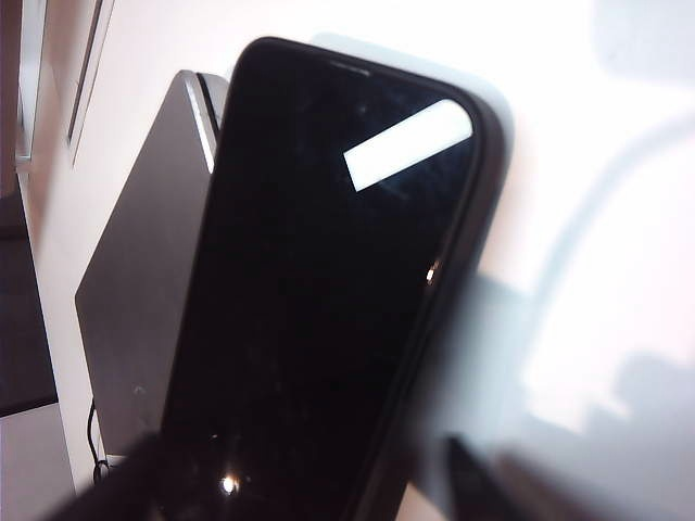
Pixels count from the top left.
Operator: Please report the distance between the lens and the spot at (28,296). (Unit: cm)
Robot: 238.5 cm.
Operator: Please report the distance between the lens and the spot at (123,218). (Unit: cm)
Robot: 25.5 cm.
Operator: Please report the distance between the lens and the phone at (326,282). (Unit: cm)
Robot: 11.9 cm.
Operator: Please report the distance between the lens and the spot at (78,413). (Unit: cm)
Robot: 64.1 cm.
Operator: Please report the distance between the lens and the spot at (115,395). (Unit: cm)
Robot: 33.1 cm.
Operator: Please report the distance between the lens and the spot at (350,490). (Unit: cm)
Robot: 11.8 cm.
